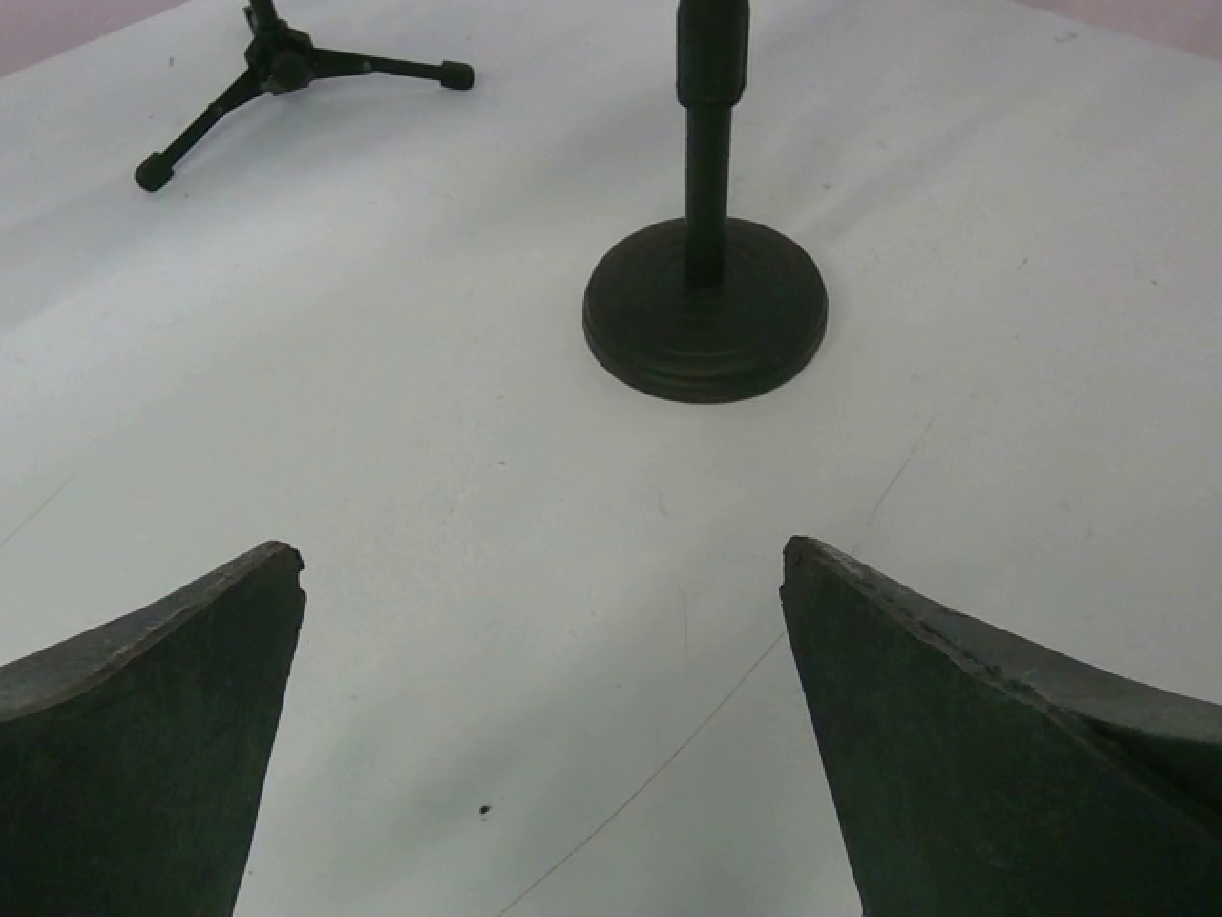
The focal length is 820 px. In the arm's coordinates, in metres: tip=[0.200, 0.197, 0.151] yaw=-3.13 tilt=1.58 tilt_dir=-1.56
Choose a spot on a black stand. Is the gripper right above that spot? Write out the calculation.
Black stand: at (707, 297)
Where the gripper would land: (587, 799)
Error right in the picture ≈ 0.061 m
Error up in the picture ≈ 0.207 m
Picture right, in the arm's axes = (cos(yaw), sin(yaw)) = (cos(-3.13), sin(-3.13)) = (-1.000, -0.012)
Picture up, in the arm's axes = (-sin(yaw), cos(yaw)) = (0.012, -1.000)
Move = error right × picture right + error up × picture up = 0.061 × (-1.000, -0.012) + 0.207 × (0.012, -1.000) = (-0.059, -0.208) m
Target = tip + move = (0.200, 0.197) + (-0.059, -0.208) = (0.141, -0.011) m
Length of the move = √((-0.059)² + (-0.208)²) = 0.216 m
Lined up (within 0.02 m)? 0.216 ≥ 0.02, so no
